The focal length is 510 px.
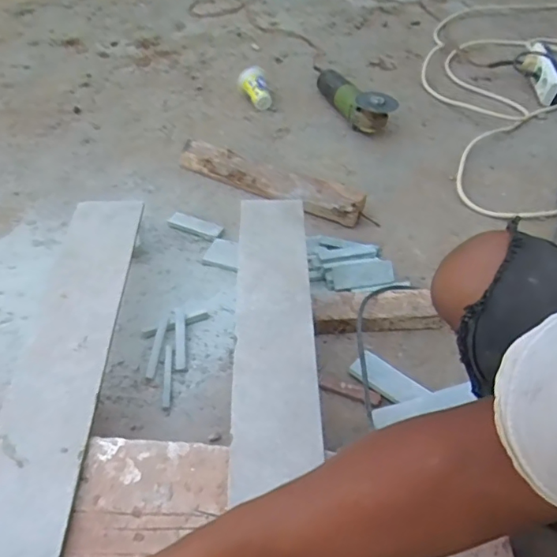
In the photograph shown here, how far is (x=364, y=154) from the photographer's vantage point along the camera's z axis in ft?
3.46

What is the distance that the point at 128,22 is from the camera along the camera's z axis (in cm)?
162.1

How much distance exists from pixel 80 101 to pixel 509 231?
45.01 inches

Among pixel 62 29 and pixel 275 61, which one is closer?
pixel 275 61

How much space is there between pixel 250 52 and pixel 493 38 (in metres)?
0.64

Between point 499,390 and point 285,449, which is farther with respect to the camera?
point 285,449

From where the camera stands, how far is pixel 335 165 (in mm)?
1048

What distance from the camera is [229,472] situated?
52.5 cm

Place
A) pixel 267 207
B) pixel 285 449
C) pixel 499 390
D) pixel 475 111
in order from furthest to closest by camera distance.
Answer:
pixel 475 111, pixel 267 207, pixel 285 449, pixel 499 390

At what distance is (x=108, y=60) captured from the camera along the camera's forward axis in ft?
4.70

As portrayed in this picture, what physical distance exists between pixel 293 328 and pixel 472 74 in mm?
931

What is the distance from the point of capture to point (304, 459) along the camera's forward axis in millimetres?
532

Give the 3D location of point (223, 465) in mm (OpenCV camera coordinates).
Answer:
(-58, 198, 540)

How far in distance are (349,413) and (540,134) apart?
77.2cm

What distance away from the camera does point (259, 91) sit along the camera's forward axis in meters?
1.18

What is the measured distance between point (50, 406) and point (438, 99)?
3.448 ft

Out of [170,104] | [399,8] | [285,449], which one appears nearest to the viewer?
[285,449]

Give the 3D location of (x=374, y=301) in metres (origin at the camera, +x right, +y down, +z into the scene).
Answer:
(0.143, 0.035, 0.763)

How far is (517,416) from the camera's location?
0.903ft

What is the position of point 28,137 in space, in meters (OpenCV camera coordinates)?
(-0.569, -0.320, 1.157)

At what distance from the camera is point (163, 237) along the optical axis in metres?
0.92

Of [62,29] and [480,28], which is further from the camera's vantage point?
[62,29]

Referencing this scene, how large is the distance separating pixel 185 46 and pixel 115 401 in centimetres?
115.6
